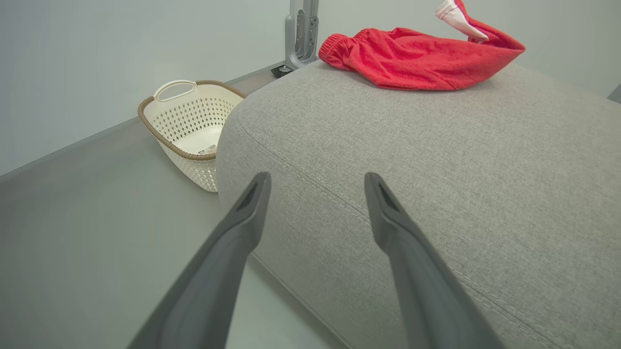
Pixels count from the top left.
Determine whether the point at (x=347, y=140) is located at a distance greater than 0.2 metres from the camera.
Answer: Yes
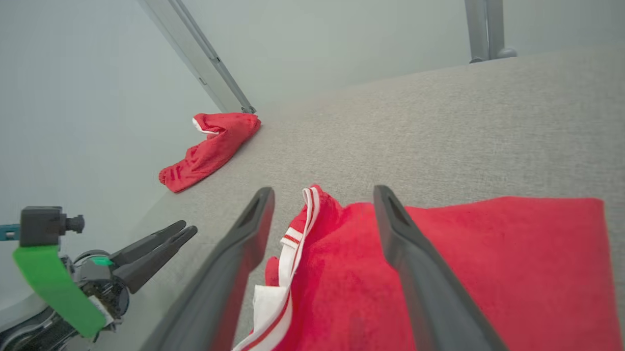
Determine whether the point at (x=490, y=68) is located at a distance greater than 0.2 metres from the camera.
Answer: Yes
